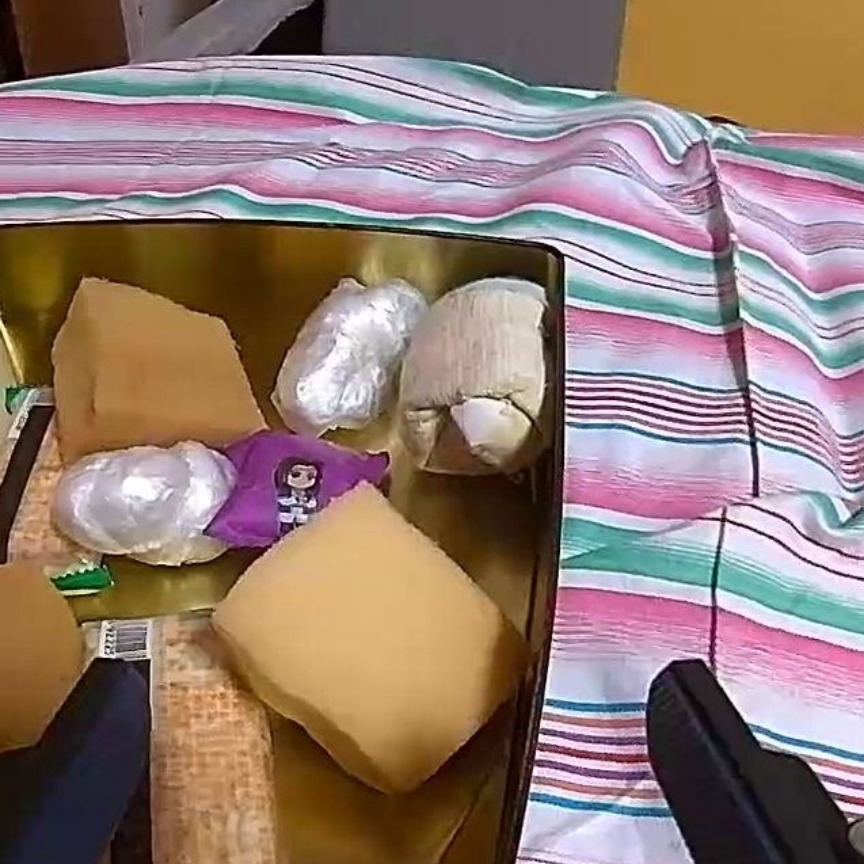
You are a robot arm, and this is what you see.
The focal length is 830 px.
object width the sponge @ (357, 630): 6 centimeters
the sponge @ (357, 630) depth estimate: 19 centimeters
